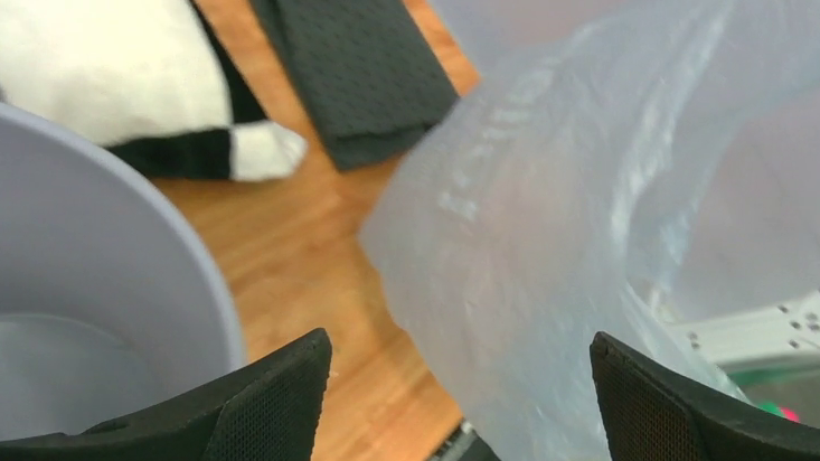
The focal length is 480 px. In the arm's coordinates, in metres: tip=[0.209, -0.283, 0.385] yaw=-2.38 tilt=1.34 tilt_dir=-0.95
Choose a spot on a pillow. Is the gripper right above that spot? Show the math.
Pillow: pixel (115, 66)
Where the gripper would land: (253, 433)
Gap right in the picture: about -0.159 m
Gap up in the picture: about 0.220 m
Picture right, in the arm's axes = (cos(yaw), sin(yaw)) = (cos(-2.38), sin(-2.38)) = (-0.724, -0.690)
Picture up, in the arm's axes = (-sin(yaw), cos(yaw)) = (0.690, -0.724)
Move = gap right * picture right + gap up * picture up = -0.159 * (-0.724, -0.690) + 0.220 * (0.690, -0.724) = (0.267, -0.050) m
Target = tip + move = (0.209, -0.283) + (0.267, -0.050) = (0.476, -0.333) m
Distance to move = sqrt(0.267^2 + (-0.050)^2) = 0.272 m
Lined up (within 0.02 m)? 0.272 >= 0.02, so no
